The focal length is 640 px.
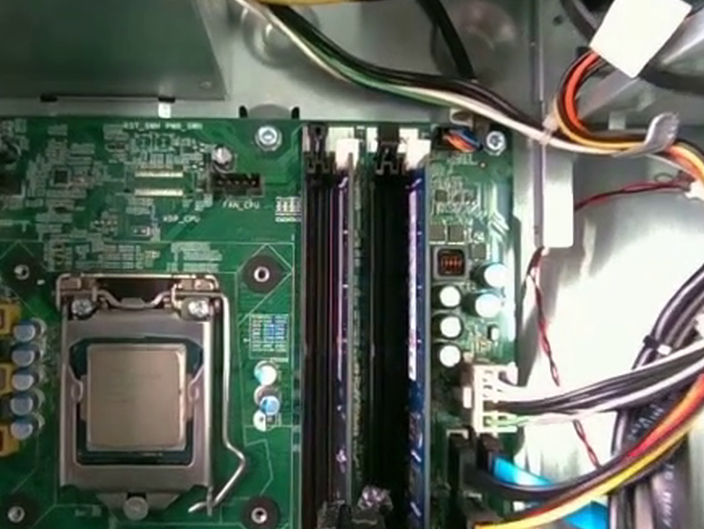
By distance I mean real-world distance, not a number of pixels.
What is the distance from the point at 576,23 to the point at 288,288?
0.11 metres

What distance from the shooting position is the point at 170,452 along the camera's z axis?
190 millimetres

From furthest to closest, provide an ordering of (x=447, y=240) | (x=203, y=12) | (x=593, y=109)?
(x=447, y=240), (x=593, y=109), (x=203, y=12)

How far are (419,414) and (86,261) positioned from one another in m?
0.11

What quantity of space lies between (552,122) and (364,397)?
10.0cm

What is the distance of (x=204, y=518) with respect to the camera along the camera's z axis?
0.638ft

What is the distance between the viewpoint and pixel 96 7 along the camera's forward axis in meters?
0.14

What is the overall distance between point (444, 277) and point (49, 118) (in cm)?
13.4

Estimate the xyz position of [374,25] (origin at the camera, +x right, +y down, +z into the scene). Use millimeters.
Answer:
(8, -81, 220)

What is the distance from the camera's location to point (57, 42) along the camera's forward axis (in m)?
0.16

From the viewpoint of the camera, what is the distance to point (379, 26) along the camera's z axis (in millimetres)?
220

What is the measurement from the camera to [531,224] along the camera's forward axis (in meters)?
0.22

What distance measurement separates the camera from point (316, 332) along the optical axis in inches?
7.84

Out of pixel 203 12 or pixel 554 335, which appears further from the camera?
pixel 554 335

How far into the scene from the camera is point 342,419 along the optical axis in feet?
0.64

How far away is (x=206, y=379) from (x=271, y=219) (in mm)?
54

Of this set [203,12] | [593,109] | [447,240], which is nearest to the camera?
[203,12]

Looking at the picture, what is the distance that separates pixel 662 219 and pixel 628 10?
11.2cm

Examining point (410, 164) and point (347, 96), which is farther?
point (347, 96)

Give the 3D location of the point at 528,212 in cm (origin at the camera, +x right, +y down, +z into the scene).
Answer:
(5.9, -1.7, 21.9)

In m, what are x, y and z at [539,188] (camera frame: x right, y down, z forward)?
(0.062, -0.025, 0.218)

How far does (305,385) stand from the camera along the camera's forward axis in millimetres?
198

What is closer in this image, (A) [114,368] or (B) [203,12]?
(B) [203,12]
